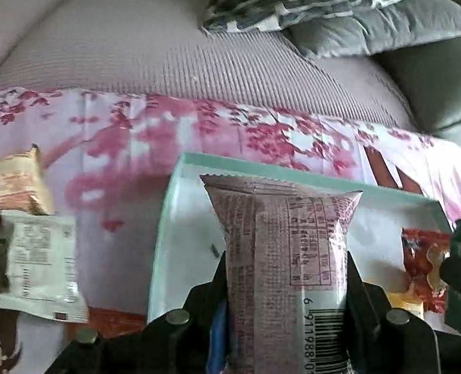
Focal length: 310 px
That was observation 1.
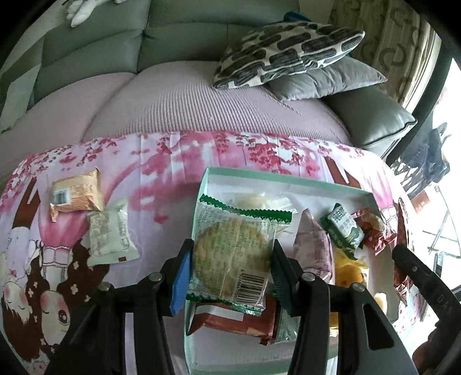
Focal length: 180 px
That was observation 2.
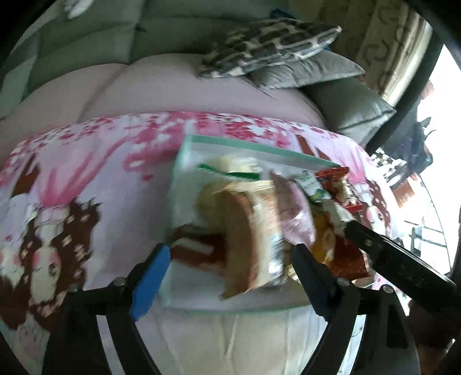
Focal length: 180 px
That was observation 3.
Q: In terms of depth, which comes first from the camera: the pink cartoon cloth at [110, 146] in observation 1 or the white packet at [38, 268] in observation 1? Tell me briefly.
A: The white packet is nearer.
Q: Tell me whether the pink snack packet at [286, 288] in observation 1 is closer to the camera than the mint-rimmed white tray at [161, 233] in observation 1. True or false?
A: true
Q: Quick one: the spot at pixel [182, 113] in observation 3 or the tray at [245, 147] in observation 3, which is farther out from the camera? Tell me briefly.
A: Looks like the spot at pixel [182, 113] in observation 3.
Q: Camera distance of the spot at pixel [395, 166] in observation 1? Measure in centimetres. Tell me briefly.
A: Approximately 36.1 cm.
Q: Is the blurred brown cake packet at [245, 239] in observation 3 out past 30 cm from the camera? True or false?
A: false
